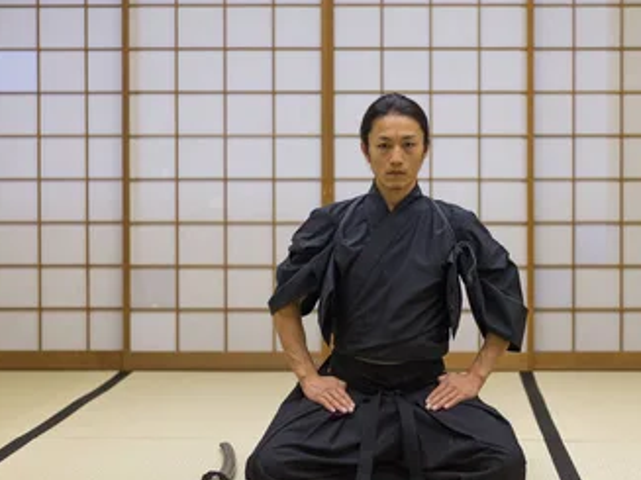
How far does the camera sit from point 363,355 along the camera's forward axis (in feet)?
11.1

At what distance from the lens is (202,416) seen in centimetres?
446

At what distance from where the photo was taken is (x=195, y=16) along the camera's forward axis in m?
5.47

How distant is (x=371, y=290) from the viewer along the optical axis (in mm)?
3349

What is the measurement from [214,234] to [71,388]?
95 centimetres

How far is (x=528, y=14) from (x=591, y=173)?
0.76 meters

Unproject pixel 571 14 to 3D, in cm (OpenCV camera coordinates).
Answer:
(112, -101, 532)

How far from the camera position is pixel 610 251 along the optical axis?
5373 mm

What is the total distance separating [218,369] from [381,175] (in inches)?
92.1

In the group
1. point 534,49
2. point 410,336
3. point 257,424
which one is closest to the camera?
point 410,336

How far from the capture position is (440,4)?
5.37 m

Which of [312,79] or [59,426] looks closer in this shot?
[59,426]

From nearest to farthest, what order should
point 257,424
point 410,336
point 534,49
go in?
point 410,336
point 257,424
point 534,49

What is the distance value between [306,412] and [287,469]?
0.18 meters

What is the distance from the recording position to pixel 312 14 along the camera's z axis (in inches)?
213

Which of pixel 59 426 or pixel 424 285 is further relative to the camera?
pixel 59 426

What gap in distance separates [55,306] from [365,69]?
176cm

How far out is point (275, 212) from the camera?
216 inches

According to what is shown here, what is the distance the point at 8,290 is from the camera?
5.61 meters

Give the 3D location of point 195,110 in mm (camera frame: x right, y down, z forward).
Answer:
(-563, -583, 5497)

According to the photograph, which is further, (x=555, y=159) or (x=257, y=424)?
(x=555, y=159)

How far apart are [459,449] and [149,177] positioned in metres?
2.67

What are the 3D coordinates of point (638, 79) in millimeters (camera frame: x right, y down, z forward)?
(1419, -718, 5319)
